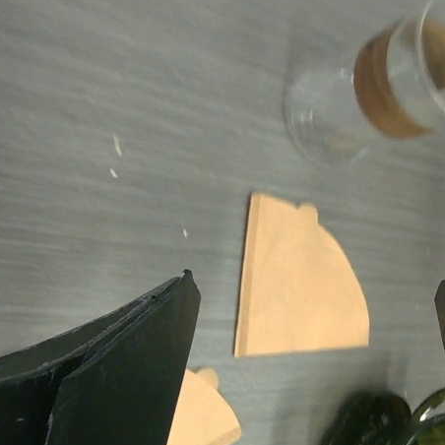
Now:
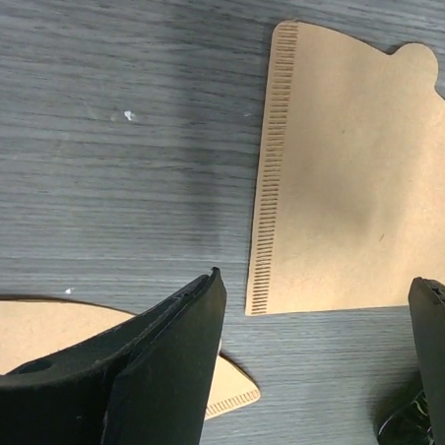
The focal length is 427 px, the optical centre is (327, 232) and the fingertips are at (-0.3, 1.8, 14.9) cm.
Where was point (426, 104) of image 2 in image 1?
[315, 229]
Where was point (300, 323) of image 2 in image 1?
[265, 364]
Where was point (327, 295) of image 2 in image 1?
[280, 341]
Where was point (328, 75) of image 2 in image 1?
[272, 215]
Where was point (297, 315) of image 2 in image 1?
[264, 358]
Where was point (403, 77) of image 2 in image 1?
[304, 217]
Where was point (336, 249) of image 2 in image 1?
[283, 309]
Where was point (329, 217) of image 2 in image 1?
[277, 288]
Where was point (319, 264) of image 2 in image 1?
[275, 318]
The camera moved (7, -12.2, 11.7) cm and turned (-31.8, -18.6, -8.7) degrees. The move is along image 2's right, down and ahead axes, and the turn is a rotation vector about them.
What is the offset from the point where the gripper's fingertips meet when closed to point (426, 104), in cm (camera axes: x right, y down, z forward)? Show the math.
Same point in image 1: (315, 229)
Lens distortion: small
With the camera's turn undone = (315, 229) rotated by (31.8, 18.6, 8.7) degrees = (495, -36)
Shift in y = -36 − 104 = -140 px
Pixels from centre = -36 − 232 = -268 px
Depth = (focal length × move down − pixels from centre × move ahead) / shift = (427 × (-12.2) − (-268) × 11.7) / (-140) = (-5209.4 − (-3135.6)) / (-140) = -2073.8 / (-140) = 14.8 cm
Right of the camera = (x − centre x) × depth / focal length = (426 − 327) × 14.8 / 427 = 3.4 cm
Down from the camera = (y − centre y) × depth / focal length = (104 − 232) × 14.8 / 427 = -4.4 cm
Offset = (right, down, depth) − fingertips = (3.4, -4.4, 14.8) − (-0.3, 1.8, 14.9) = (3.7, -6.2, -0.1) cm
Would closing now pinch that exact spot? no
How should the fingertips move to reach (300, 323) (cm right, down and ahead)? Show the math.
Same point in image 1: (265, 364)
Lens distortion: small
With the camera's turn undone = (265, 364) rotated by (31.8, 18.6, 8.7) degrees = (407, 119)
Shift in y = 119 − 323 = -204 px
Pixels from centre = 119 − 232 = -113 px
Depth = (focal length × move down − pixels from centre × move ahead) / shift = (427 × (-12.2) − (-113) × 11.7) / (-204) = (-5209.4 − (-1322.1)) / (-204) = -3887.3 / (-204) = 19.1 cm
Right of the camera = (x − centre x) × depth / focal length = (300 − 327) × 19.1 / 427 = -1.2 cm
Down from the camera = (y − centre y) × depth / focal length = (323 − 232) × 19.1 / 427 = 4.1 cm
Offset = (right, down, depth) − fingertips = (-1.2, 4.1, 19.1) − (-0.3, 1.8, 14.9) = (-0.9, 2.3, 4.2) cm
Would closing now pinch that exact spot? no
